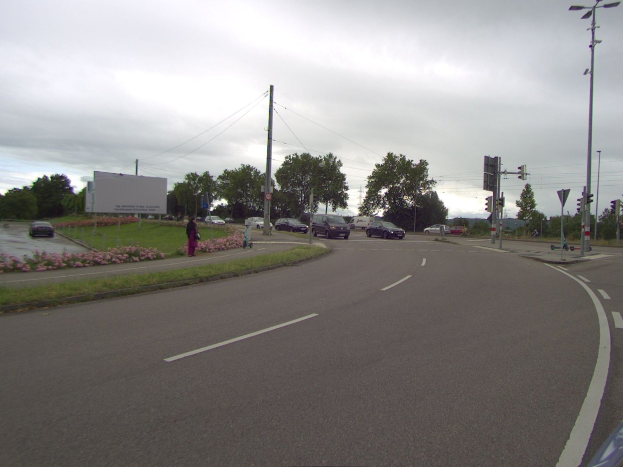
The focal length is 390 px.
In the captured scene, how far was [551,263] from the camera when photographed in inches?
607

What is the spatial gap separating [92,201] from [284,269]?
4201cm

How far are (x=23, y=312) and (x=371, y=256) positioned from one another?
519 inches

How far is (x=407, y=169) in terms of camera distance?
6847cm

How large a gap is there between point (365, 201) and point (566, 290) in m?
69.0

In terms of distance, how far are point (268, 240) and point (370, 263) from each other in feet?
39.0

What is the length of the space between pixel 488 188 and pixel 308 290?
23.2 meters

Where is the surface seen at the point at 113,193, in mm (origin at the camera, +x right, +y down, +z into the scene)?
(-24064, -4738, 47901)

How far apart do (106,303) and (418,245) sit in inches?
801

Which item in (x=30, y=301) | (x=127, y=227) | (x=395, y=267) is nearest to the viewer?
(x=30, y=301)

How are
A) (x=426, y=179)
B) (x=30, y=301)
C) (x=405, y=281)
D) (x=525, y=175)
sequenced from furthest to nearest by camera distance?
(x=426, y=179)
(x=525, y=175)
(x=405, y=281)
(x=30, y=301)

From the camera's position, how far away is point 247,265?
12.8 m

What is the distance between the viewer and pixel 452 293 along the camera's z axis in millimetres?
8811

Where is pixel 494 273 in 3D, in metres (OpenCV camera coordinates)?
(5.88, 1.22, 12.25)

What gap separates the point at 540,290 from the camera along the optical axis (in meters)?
9.26

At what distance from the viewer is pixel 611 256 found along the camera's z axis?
60.5 feet

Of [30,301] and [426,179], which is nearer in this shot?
[30,301]

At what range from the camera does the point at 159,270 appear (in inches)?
436

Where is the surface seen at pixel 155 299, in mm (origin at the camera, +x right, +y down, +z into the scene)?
(-3309, 1346, 8379)

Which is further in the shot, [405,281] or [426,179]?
[426,179]

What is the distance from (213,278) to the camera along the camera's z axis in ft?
36.0

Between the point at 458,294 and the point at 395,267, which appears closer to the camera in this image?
the point at 458,294

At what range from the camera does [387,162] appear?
73.7 metres
